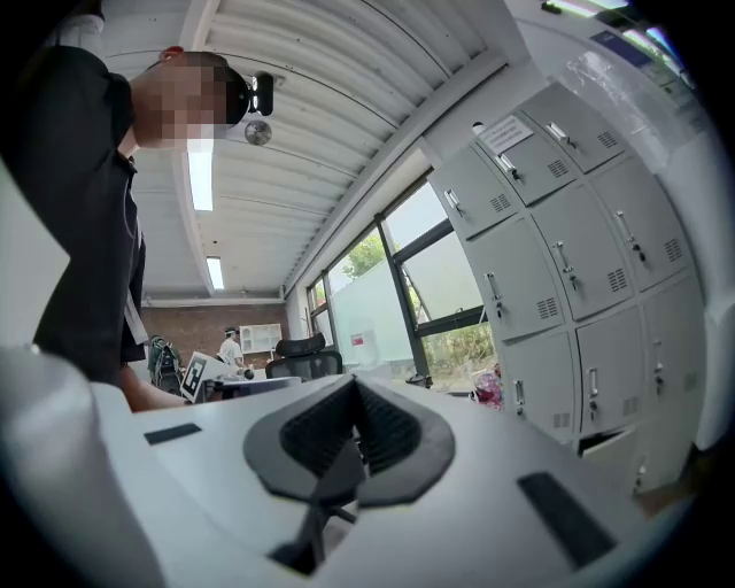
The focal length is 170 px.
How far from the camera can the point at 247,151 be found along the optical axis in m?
1.200

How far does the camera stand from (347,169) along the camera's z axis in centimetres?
176.0

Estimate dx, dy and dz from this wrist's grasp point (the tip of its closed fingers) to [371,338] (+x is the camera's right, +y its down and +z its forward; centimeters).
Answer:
(10.0, 38.7, 151.9)

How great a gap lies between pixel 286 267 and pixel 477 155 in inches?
142.91

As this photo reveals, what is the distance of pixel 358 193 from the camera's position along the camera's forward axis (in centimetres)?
191.8

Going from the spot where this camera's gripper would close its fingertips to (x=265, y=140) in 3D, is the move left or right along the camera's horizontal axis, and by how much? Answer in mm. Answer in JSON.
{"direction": "left", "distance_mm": 670}

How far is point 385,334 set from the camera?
221.4 cm

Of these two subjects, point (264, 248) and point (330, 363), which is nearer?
point (330, 363)

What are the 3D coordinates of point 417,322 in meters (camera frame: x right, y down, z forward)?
(0.605, 0.326, 1.828)

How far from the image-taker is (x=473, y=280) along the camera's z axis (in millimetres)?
1425

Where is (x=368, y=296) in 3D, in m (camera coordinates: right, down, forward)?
(0.090, 0.068, 2.474)

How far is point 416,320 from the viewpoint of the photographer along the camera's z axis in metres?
1.826

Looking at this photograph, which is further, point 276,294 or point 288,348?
point 276,294

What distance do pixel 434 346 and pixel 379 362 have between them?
0.613 m

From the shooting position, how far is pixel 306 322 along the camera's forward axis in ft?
12.533

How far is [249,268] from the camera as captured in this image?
3.142 m

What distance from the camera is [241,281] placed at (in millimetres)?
3577

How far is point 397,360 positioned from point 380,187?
2023mm

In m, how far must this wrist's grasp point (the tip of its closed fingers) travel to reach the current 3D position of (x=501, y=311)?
0.741

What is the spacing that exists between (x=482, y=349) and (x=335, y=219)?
2302 millimetres

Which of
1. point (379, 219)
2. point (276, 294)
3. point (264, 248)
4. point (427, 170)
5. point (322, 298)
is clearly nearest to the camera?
point (427, 170)

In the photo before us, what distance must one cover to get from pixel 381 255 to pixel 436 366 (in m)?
1.505

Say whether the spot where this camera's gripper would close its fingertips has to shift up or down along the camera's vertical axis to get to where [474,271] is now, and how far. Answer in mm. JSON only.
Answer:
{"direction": "up", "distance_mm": 142}

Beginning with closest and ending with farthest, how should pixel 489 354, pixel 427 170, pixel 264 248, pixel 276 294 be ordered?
pixel 489 354, pixel 427 170, pixel 264 248, pixel 276 294

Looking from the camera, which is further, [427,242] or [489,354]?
[427,242]

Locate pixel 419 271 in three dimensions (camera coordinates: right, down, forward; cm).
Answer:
(63.9, -22.7, 185.8)

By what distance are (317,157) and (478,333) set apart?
91.99 inches
